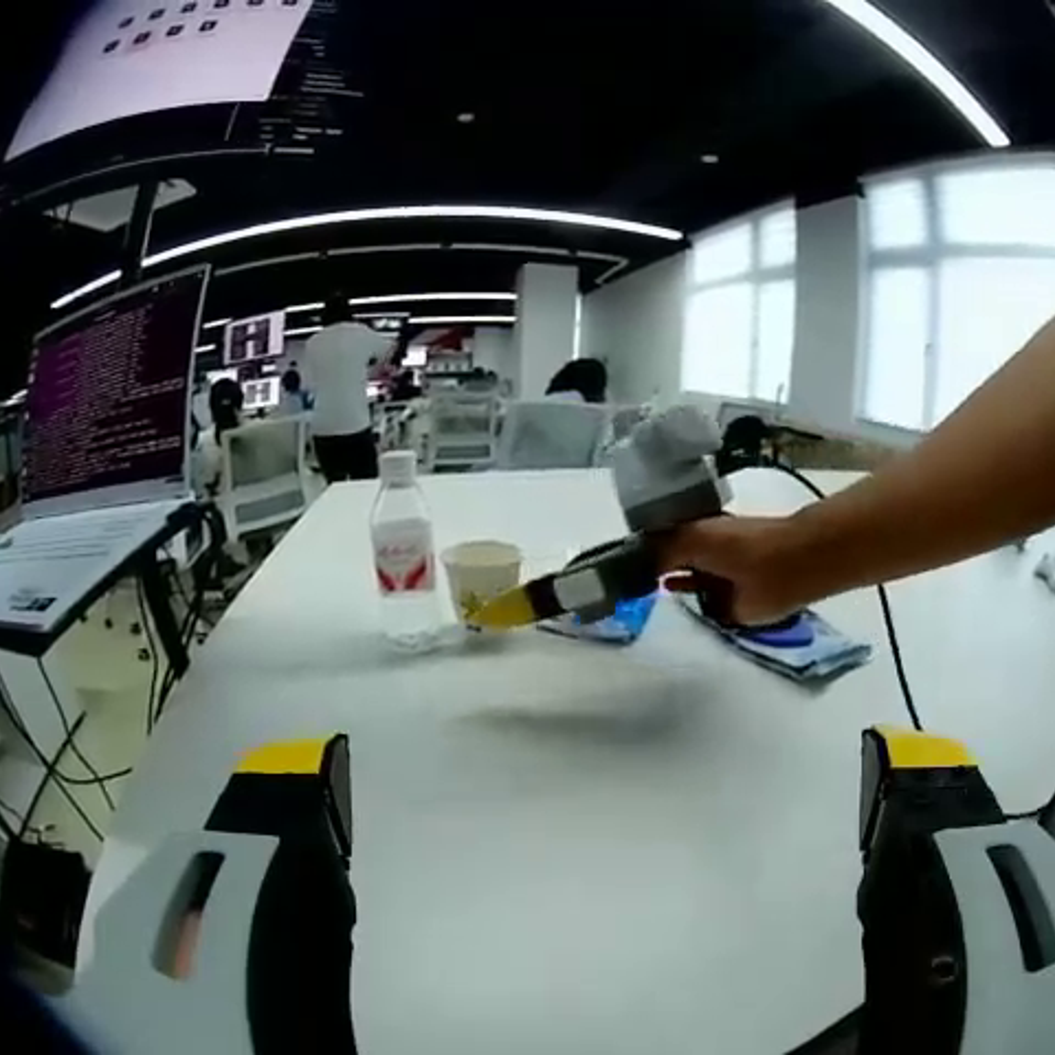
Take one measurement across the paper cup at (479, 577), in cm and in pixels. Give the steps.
True size ~ 6.4 cm
Endpoints: (448, 585), (519, 568)
Apparent size = sqrt((519 - 448)**2 + (585 - 568)**2) = 73 px
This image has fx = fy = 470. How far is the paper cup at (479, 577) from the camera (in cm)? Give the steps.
Depth = focal length * true size / apparent size = 470 * 6.4 / 73 = 41.2 cm
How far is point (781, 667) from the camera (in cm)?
38.1
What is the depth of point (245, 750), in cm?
24.3
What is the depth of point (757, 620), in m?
0.272
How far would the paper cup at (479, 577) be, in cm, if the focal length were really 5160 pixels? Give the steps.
Depth = focal length * true size / apparent size = 5160 * 6.4 / 73 = 452.4 cm
